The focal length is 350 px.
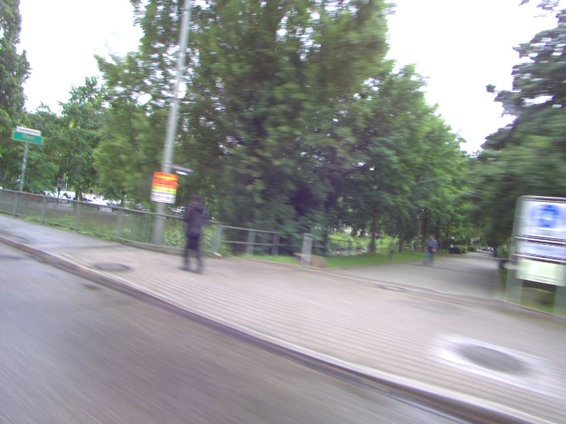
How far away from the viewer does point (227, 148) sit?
1326 centimetres

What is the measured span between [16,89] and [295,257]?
3381 centimetres

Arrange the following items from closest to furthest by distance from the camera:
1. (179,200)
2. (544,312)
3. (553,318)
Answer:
(553,318), (544,312), (179,200)

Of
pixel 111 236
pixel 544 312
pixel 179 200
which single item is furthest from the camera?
pixel 179 200

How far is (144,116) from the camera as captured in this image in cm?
1212

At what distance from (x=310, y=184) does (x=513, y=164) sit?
26.3 feet

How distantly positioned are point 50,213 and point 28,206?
1814 mm

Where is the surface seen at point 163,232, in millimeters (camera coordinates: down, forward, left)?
(601, 10708, 3656)

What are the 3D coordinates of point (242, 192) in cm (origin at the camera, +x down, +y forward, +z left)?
(-69, 1303, 152)

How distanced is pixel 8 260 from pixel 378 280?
899 cm

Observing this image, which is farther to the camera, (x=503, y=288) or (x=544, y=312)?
(x=503, y=288)

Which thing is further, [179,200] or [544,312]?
[179,200]

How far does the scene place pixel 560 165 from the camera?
9599mm

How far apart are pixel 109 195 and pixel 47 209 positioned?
3089cm

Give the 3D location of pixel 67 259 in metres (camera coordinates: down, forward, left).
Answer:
(0.94, 7.22, 4.43)

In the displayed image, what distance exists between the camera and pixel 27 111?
114ft

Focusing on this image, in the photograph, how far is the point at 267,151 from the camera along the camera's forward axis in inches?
484

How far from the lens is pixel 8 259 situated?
23.6ft

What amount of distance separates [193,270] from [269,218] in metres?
5.88

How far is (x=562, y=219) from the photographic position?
6.82 m

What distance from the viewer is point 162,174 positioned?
1067 cm

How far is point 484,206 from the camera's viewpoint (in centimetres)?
1254
